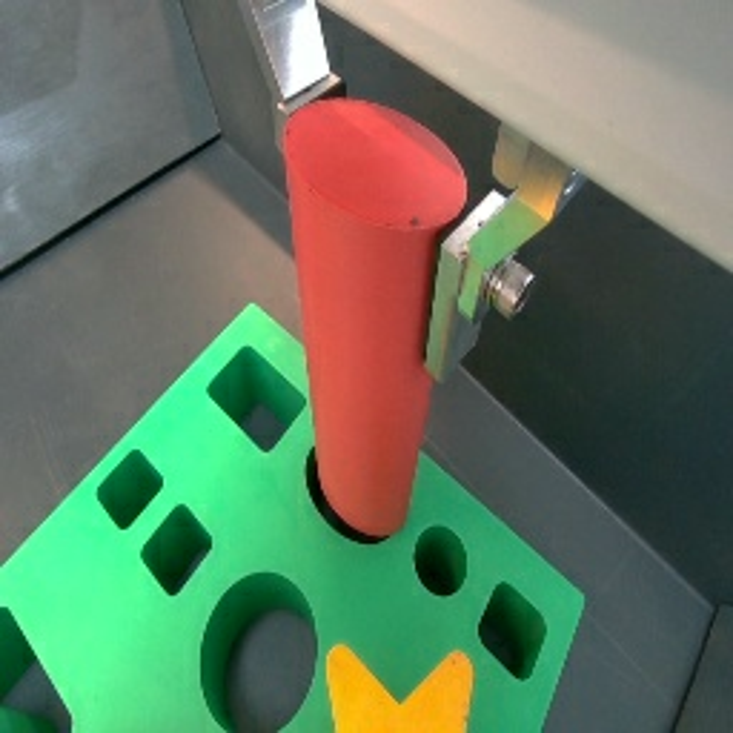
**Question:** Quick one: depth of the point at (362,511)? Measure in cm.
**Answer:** 19.9 cm.

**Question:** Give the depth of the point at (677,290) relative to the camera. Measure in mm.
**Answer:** 228 mm.

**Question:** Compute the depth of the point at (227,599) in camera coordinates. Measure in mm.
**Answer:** 217 mm.

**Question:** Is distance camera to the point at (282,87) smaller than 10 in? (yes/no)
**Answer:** Yes.

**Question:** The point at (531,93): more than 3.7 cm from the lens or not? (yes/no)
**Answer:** Yes.

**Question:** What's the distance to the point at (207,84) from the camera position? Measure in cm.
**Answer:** 44.6 cm.

